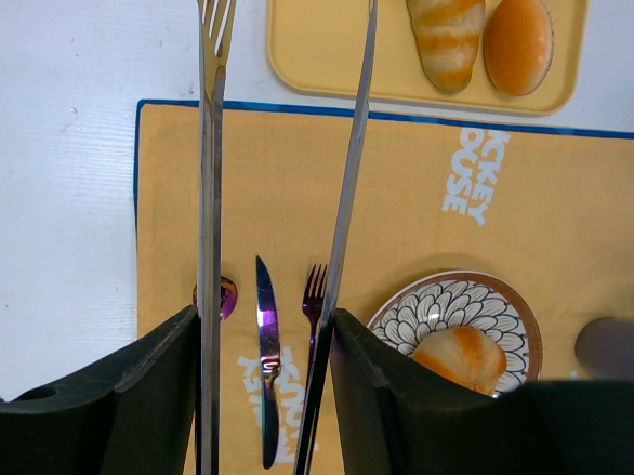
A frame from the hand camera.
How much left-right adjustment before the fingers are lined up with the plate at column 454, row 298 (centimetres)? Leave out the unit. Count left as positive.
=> -17.7
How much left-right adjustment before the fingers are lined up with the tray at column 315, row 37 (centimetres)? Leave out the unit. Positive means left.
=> -3.2
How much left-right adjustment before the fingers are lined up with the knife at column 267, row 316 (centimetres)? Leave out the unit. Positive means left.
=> +1.0
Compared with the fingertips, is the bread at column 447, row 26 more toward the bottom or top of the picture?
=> top
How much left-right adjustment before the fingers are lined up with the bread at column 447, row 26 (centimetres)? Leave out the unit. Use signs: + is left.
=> -14.3
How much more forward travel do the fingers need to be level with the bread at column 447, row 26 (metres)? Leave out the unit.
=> 0.303
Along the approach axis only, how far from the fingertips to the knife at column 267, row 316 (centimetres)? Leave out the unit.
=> 13.6
